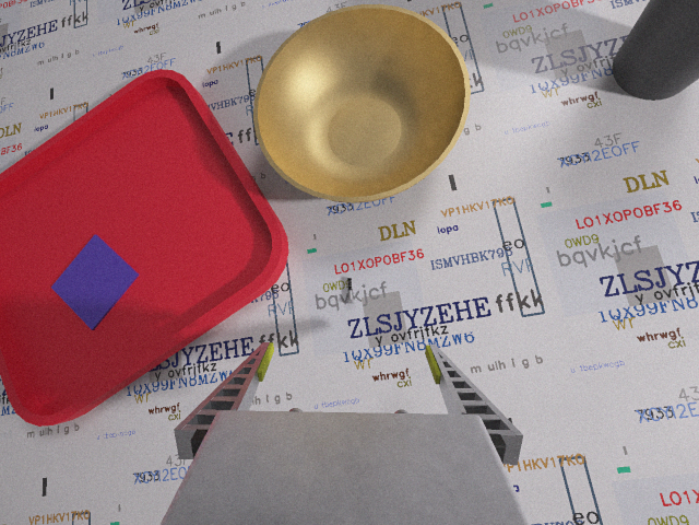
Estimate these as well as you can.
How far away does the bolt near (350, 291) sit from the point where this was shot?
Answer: 0.238 meters.
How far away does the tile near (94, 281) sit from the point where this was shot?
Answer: 0.268 meters.
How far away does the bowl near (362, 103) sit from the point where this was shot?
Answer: 0.262 meters.
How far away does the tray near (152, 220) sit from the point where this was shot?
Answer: 0.272 meters.
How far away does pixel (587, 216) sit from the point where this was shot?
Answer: 0.227 meters.
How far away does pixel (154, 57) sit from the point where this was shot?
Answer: 0.305 meters.
